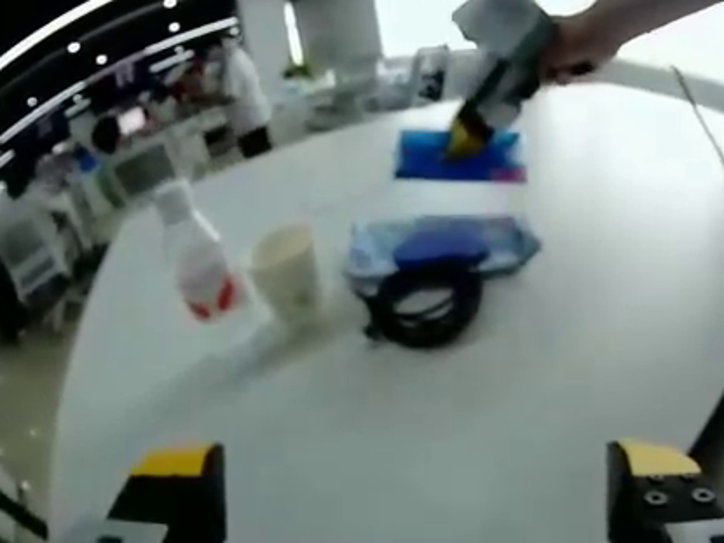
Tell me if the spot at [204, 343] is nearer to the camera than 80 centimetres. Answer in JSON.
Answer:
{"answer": true}
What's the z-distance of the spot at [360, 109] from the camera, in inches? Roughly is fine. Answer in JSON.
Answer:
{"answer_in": 101}
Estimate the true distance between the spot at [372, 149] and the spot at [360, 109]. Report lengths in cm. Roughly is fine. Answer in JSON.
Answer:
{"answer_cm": 193}
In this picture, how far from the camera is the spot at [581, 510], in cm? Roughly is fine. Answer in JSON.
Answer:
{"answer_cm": 16}
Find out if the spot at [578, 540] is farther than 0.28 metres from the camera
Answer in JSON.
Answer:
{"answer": false}
